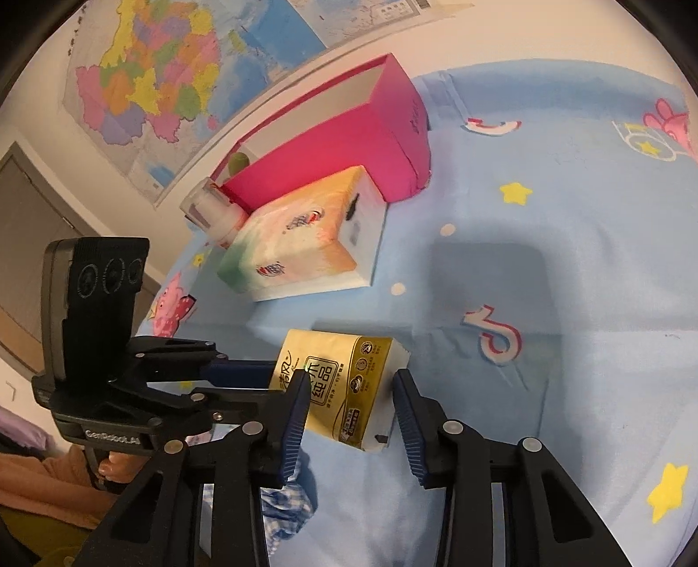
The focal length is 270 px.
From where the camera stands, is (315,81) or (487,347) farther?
(315,81)

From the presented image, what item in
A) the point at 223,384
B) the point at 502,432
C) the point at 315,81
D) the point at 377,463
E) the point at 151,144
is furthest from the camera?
the point at 151,144

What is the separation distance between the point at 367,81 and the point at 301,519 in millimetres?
417

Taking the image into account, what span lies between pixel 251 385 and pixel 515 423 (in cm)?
15.4

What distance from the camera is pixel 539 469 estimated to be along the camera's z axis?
0.153ft

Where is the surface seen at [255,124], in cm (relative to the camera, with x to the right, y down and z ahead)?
(-16.5, -28.6, 40.4)

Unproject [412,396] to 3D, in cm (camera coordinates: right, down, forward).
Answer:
(2.4, 4.2, 9.3)

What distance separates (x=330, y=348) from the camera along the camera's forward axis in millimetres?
135

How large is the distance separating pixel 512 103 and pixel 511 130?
0.06 meters

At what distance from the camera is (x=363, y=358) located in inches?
4.76

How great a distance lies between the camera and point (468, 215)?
17.3cm

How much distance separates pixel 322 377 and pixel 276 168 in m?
0.18

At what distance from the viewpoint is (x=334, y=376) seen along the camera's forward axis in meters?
0.12

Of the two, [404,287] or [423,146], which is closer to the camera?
[404,287]

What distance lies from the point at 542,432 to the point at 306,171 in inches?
9.32

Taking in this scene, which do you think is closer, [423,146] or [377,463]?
[377,463]

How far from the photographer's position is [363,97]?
292 mm

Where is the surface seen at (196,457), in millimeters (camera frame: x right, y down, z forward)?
(-47, 51, 60)

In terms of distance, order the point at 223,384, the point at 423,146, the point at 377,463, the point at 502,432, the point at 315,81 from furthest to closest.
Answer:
the point at 315,81
the point at 423,146
the point at 223,384
the point at 377,463
the point at 502,432

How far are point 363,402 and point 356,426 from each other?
0.01 meters

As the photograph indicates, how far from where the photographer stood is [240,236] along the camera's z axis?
222mm

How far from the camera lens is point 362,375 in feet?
0.39

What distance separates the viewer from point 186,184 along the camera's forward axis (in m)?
0.59
